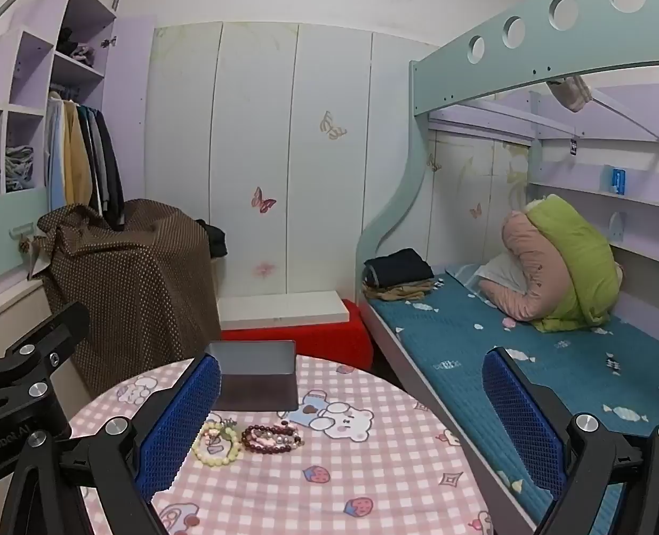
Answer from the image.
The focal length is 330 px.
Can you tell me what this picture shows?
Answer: It shows a small bedroom with a bunk bed, an open wardrobe of hanging clothes, and a round table with a checked cloth holding a dark box and two beaded bracelets, seen between two gripper fingers.
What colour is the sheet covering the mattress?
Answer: The sheet on the mattress is teal blue.
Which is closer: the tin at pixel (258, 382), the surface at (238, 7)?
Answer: The tin at pixel (258, 382), it seems.
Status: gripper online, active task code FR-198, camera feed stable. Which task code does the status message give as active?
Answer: The active task code is FR-198.
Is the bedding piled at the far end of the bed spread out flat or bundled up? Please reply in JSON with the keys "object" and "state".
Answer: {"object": "bedding", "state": "bundled up"}
